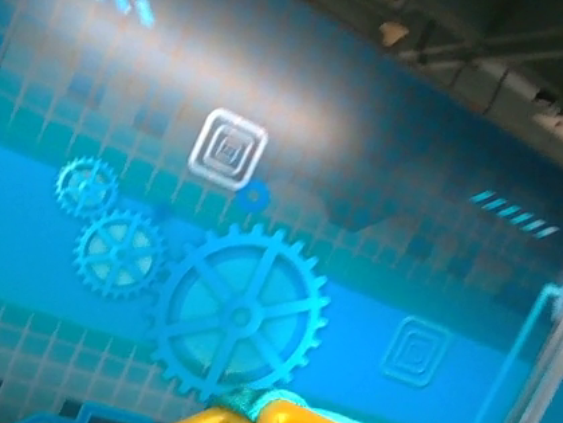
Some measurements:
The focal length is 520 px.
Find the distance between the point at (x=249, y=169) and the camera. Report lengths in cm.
~74.3 cm
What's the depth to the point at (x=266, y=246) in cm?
~77.4 cm
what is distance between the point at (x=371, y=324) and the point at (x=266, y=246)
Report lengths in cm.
~23.7 cm
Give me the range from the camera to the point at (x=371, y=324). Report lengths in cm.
~86.6 cm
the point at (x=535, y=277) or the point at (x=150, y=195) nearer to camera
The point at (x=150, y=195)
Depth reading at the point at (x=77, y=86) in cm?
~64.2 cm
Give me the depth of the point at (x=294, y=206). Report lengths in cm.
~77.8 cm
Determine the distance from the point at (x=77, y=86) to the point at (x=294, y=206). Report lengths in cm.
~34.0 cm
